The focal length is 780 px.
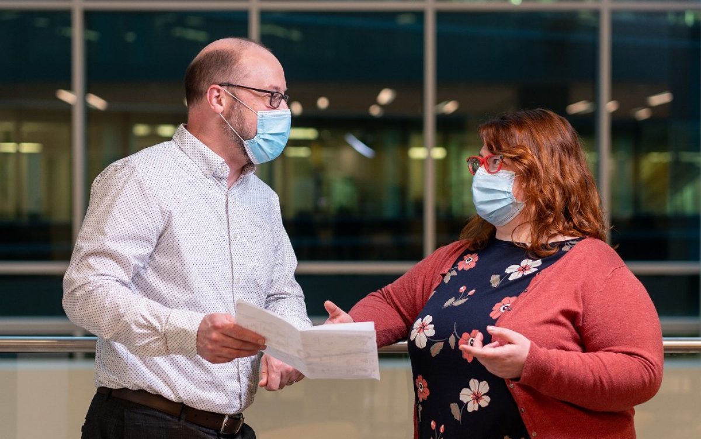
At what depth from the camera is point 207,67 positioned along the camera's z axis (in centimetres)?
222

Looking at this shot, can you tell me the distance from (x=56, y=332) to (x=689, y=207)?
6341 millimetres

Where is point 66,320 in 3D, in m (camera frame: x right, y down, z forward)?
(-2.74, 0.97, 7.53)

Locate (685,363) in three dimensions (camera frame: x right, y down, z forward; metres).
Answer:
(1.22, 0.52, 2.83)

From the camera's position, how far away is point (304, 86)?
25.2 feet

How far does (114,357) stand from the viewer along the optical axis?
202 cm

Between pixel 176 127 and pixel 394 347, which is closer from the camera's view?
pixel 394 347

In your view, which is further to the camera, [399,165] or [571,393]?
[399,165]

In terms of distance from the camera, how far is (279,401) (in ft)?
9.47

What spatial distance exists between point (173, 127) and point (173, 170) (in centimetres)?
581

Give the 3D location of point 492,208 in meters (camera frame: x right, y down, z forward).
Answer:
(0.39, -0.03, 2.15)

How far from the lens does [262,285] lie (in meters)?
2.21

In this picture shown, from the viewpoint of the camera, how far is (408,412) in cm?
288

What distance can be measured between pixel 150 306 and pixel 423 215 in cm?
585

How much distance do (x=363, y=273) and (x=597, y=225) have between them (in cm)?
548

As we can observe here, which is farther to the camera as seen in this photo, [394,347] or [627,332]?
[394,347]

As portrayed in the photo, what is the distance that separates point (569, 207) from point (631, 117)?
239 inches

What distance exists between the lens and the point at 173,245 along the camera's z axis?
201 centimetres

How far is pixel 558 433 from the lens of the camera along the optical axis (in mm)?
1879

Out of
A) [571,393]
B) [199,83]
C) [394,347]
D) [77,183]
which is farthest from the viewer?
[77,183]

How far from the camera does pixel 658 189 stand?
787cm

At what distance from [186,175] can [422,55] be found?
569 centimetres

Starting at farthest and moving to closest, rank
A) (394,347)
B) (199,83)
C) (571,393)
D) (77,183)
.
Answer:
(77,183), (394,347), (199,83), (571,393)
